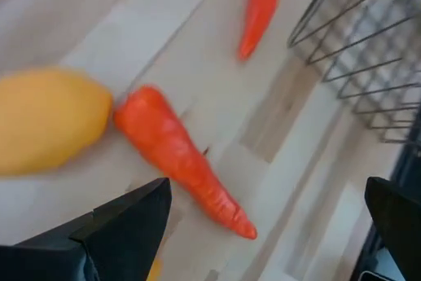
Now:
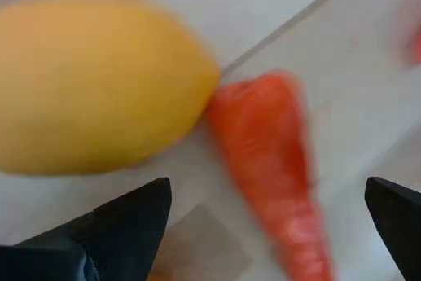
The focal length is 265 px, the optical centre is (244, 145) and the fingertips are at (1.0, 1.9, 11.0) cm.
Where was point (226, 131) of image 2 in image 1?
[130, 129]
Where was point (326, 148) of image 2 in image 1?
[205, 127]
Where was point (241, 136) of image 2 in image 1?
[139, 129]
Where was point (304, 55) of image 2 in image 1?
[173, 73]
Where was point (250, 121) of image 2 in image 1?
[141, 119]
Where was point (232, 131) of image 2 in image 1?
[133, 128]
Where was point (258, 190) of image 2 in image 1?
[165, 162]
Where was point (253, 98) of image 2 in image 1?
[138, 105]
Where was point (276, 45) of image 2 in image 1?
[153, 71]
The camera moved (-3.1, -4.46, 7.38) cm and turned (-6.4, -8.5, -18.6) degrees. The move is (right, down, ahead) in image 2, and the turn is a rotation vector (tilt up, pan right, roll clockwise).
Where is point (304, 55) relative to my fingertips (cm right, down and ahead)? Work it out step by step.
In image 1: (173, 73)
Lens distortion: small
Corrected for the turn = (173, 73) rotated by (6.4, 8.5, 18.6) degrees = (243, 29)
Parallax in x = 243 − 304 = -61 px
Pixels from centre = 243 − 244 = -1 px
Depth = (focal length × move right − pixels from centre × move ahead) / parallax = (265 × (-3.1) − (-1) × 7.38) / (-61) = (-821.5 − (-7.38)) / (-61) = -814.12 / (-61) = 13.3 cm
Right of the camera = (x − centre x) × depth / focal length = (304 − 244) × 13.3 / 265 = 3.0 cm
Down from the camera = (y − centre y) × depth / focal length = (55 − 145) × 13.3 / 265 = -4.5 cm
From the fingertips = (right, down, depth) − fingertips = (3.0, -4.5, 13.3) − (1.0, 1.9, 11.0) = (2.0, -6.4, 2.3) cm
Between the fingers? no
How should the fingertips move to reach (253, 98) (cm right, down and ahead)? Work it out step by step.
In image 1: (138, 105)
Lens distortion: small
Corrected for the turn = (138, 105) rotated by (6.4, 8.5, 18.6) degrees = (201, 52)
Parallax in x = 201 − 253 = -52 px
Pixels from centre = 201 − 244 = -43 px
Depth = (focal length × move right − pixels from centre × move ahead) / parallax = (265 × (-3.1) − (-43) × 7.38) / (-52) = (-821.5 − (-317.34)) / (-52) = -504.16 / (-52) = 9.7 cm
Right of the camera = (x − centre x) × depth / focal length = (253 − 244) × 9.7 / 265 = 0.3 cm
Down from the camera = (y − centre y) × depth / focal length = (98 − 145) × 9.7 / 265 = -1.7 cm
From the fingertips = (right, down, depth) − fingertips = (0.3, -1.7, 9.7) − (1.0, 1.9, 11.0) = (-0.7, -3.6, -1.3) cm
Between the fingers? no
